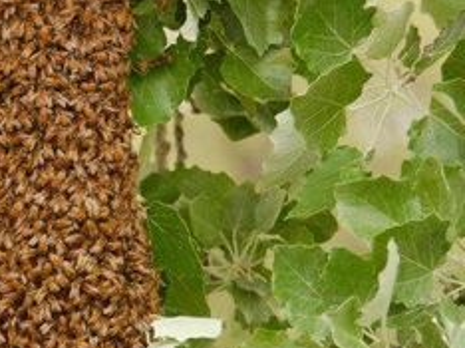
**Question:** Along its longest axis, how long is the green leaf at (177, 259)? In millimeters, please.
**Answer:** 76 millimeters

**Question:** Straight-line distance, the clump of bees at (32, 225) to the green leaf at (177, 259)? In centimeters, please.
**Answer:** 13.4 centimeters

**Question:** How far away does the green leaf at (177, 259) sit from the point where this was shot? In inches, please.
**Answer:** 67.9 inches

